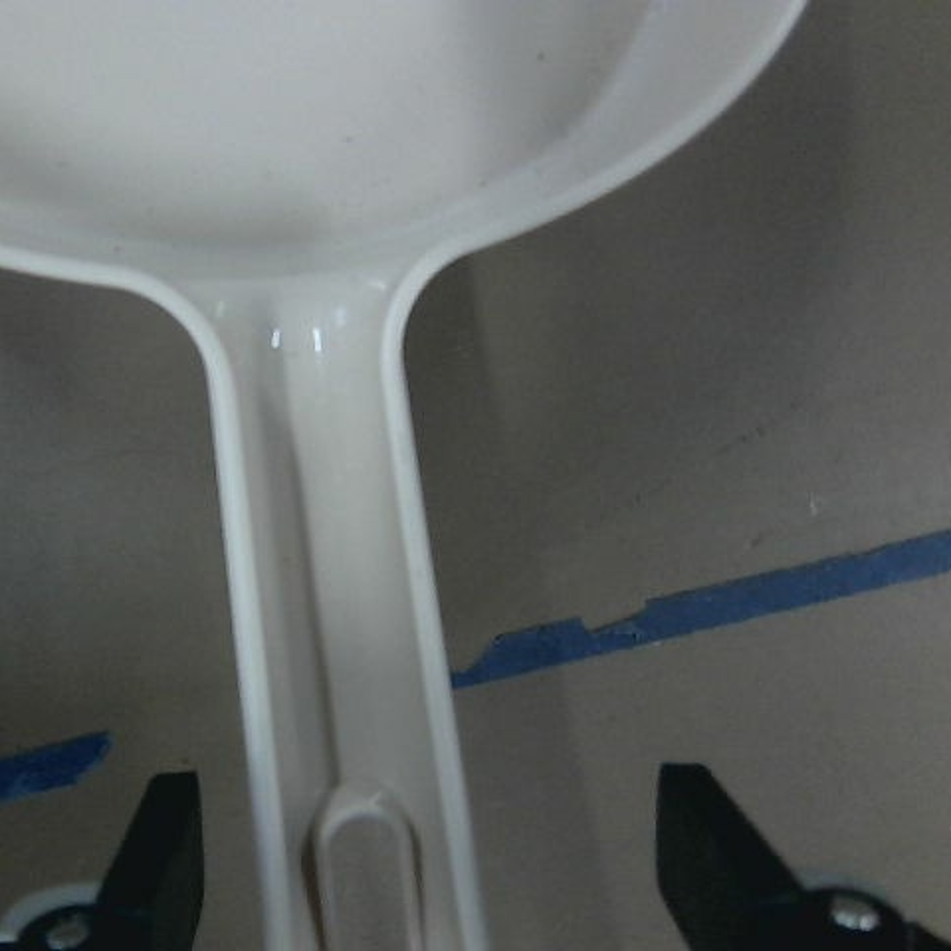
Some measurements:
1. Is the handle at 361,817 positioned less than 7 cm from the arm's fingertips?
yes
